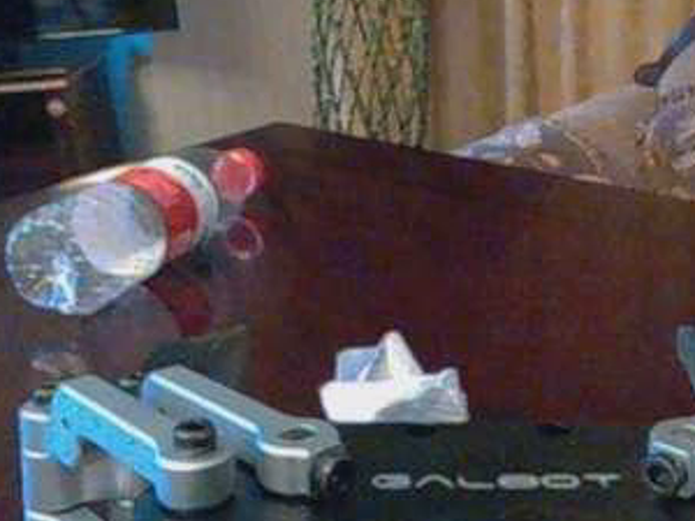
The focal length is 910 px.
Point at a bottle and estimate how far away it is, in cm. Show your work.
Pixel: (98, 239)
Edges: (114, 178), (159, 267)
Size in the image = √((159 − 114)² + (267 − 178)²) = 100 px
Actual size ≈ 5.4 cm
Distance from the camera = focal length × actual size / size in the image = 910 × 5.4 / 100 = 49.1 cm
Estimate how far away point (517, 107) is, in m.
2.725
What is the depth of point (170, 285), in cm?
51.3
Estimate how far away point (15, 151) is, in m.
2.328
